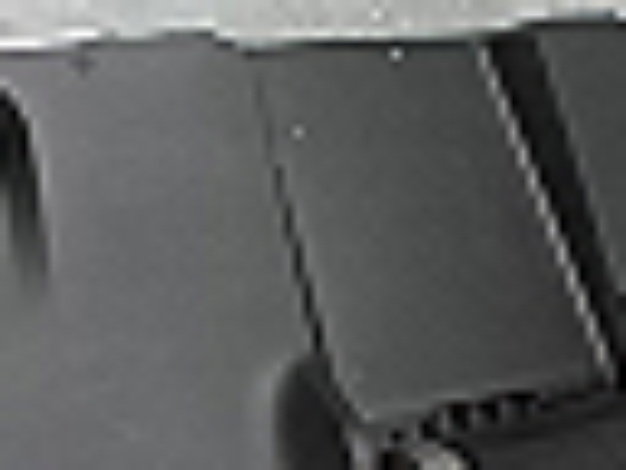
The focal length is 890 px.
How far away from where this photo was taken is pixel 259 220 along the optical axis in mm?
469

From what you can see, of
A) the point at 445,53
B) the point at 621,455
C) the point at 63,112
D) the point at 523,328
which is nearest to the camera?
the point at 621,455

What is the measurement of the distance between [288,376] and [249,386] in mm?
20

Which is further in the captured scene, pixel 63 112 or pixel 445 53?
pixel 445 53

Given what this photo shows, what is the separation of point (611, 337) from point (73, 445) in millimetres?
308

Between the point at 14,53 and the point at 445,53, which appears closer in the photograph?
the point at 14,53

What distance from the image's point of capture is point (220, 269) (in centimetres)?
45.5

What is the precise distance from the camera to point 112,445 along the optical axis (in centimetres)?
41.7

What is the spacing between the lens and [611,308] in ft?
1.709

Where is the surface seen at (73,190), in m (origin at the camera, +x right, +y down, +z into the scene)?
(-0.120, -0.022, 0.450)

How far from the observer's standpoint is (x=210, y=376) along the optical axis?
43.6 centimetres

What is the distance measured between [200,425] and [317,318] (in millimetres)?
95

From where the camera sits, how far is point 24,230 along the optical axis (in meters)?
0.437

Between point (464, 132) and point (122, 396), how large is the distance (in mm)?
276

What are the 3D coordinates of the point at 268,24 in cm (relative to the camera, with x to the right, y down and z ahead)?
(-4.1, -19.7, 83.2)

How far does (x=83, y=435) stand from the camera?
1.367 feet

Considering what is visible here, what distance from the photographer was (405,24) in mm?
870

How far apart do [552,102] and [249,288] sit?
9.32 inches

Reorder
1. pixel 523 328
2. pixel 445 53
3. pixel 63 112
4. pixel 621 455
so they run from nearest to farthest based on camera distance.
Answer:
pixel 621 455, pixel 63 112, pixel 523 328, pixel 445 53

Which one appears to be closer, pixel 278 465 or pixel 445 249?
pixel 278 465

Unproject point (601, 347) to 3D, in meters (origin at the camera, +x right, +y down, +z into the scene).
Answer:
(0.172, 0.067, 0.523)

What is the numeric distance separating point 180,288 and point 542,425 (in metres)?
0.187

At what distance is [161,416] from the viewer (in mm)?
426
